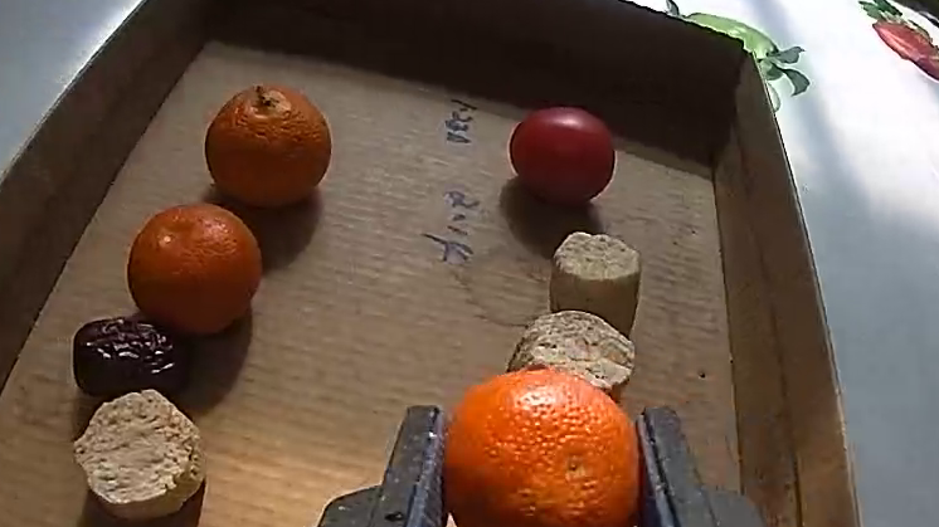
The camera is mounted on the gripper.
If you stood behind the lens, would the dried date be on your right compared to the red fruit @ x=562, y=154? no
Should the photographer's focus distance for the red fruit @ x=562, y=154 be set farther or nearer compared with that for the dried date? farther
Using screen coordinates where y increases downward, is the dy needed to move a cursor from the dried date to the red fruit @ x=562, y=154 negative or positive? negative
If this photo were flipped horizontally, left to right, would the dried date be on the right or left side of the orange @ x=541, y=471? right
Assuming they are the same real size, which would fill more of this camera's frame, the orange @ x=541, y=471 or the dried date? the orange
